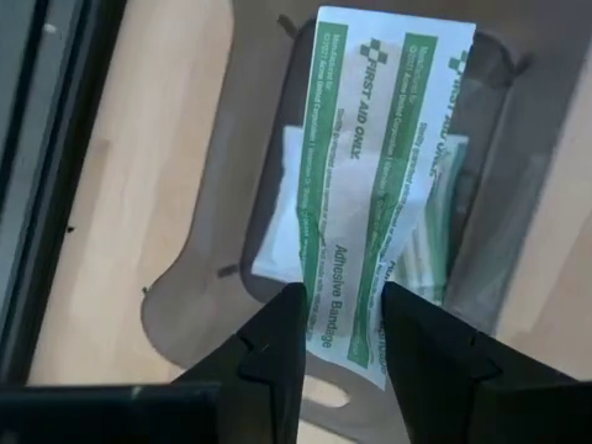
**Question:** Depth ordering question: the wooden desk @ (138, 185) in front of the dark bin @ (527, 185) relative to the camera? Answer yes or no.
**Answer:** No.

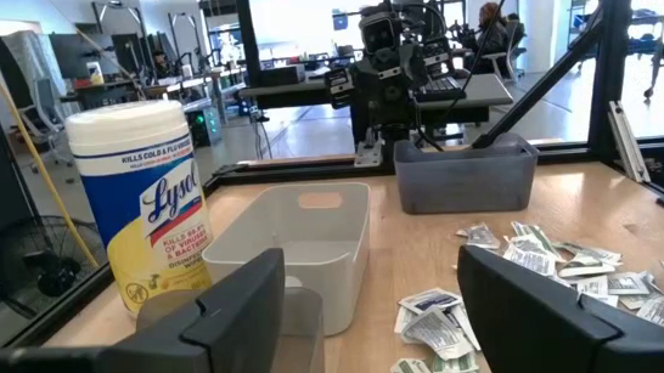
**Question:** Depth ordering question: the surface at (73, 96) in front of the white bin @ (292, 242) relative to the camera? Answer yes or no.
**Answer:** No.

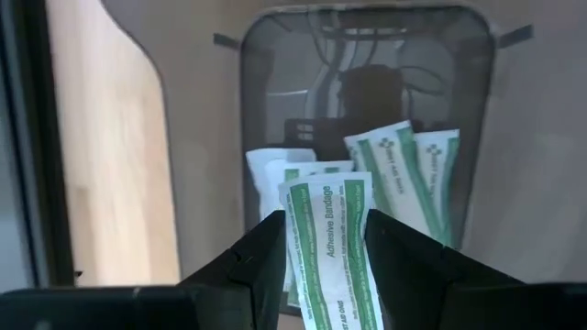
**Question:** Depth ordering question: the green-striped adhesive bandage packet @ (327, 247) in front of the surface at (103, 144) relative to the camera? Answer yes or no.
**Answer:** Yes.

